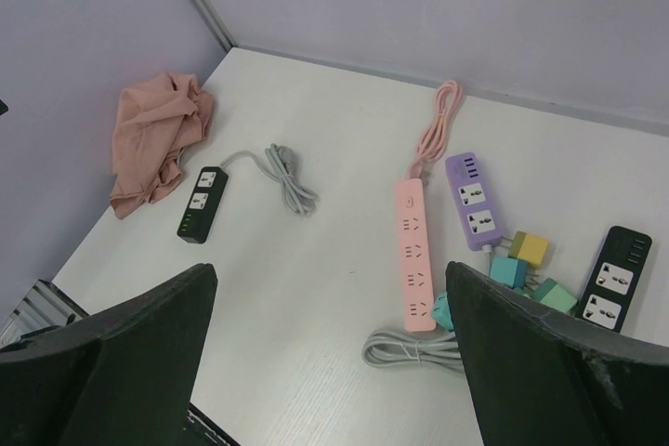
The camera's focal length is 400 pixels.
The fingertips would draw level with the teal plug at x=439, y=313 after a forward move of 6.5 inches.
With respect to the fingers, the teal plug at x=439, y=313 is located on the right.
